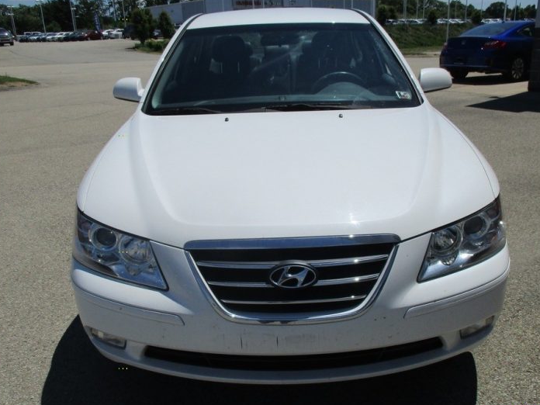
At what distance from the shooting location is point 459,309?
215 centimetres

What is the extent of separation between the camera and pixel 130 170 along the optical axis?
8.48 feet

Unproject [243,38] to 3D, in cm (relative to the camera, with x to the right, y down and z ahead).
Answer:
(-18, -108, 378)

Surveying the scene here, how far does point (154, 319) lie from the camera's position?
211 centimetres

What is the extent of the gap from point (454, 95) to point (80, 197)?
36.6ft

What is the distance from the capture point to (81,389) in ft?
8.68

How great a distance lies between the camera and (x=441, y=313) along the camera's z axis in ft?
6.96

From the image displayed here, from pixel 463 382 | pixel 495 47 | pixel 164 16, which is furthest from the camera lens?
pixel 164 16

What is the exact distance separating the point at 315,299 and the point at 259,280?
0.70ft

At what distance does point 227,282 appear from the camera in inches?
81.2

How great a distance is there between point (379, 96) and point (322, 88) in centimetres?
34

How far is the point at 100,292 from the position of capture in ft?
7.22

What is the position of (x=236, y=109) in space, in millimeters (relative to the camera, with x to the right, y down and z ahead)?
(-191, -531, 3265)

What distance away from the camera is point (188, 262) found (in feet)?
6.85

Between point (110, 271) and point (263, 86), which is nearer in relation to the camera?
point (110, 271)

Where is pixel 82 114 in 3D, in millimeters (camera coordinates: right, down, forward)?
(-3597, -1690, 11056)

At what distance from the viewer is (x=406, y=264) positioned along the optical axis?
81.8 inches

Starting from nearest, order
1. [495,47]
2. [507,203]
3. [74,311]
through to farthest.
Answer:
[74,311], [507,203], [495,47]

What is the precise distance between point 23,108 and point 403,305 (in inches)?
469

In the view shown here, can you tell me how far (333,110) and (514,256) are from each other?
1.76 m

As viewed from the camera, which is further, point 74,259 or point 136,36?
point 136,36

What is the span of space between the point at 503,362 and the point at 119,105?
10.9 metres

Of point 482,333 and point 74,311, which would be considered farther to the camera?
point 74,311
